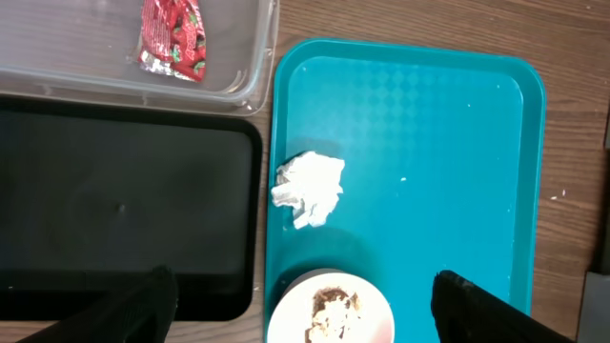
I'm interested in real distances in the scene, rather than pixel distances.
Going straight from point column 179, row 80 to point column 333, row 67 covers 15.5 centimetres.
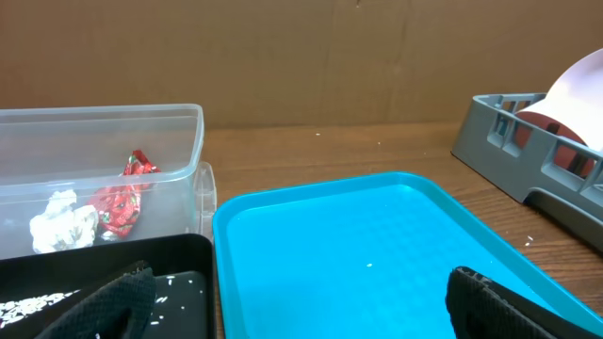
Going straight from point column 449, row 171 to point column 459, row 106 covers 25.5 centimetres.
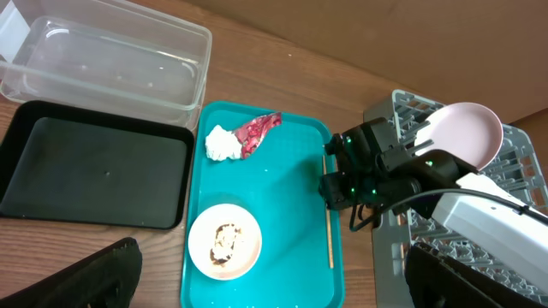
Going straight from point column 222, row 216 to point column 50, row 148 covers 30.5 centimetres.
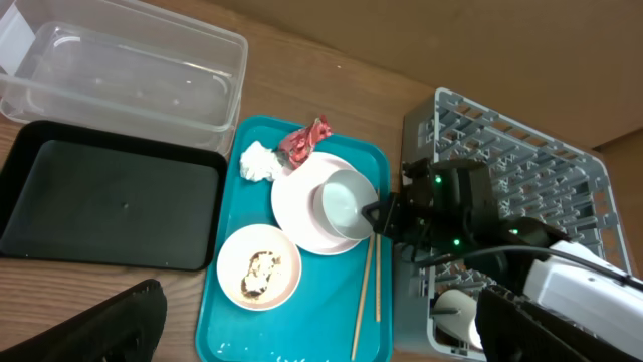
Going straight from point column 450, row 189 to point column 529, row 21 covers 46.1 centimetres.
